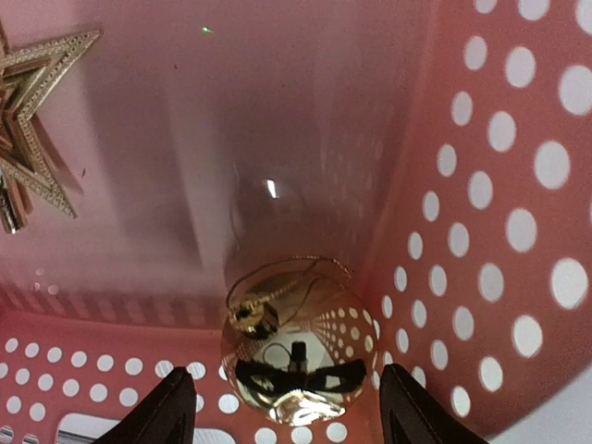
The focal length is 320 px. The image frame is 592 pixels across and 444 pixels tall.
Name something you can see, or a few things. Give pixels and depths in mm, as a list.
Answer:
- shiny gold bauble [296,351]: 91 mm
- gold star [25,112]: 73 mm

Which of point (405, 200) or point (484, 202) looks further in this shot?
point (405, 200)

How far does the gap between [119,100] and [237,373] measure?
0.301 feet

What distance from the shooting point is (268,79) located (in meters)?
0.081

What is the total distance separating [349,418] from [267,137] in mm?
114

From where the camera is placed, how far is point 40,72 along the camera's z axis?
0.068 metres

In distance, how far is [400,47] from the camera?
0.251 feet

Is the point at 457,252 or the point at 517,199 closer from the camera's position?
the point at 517,199

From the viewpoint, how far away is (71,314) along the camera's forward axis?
0.427ft

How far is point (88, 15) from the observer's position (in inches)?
2.45

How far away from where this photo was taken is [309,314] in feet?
0.318

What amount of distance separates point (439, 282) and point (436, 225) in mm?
16

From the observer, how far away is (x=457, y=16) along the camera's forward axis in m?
0.061

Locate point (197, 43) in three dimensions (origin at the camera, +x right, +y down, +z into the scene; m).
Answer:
(-0.024, -0.047, 0.073)

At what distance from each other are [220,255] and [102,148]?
0.188 feet

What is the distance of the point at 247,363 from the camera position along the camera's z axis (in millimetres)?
93

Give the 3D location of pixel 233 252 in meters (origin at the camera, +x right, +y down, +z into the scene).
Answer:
(-0.021, 0.011, 0.116)
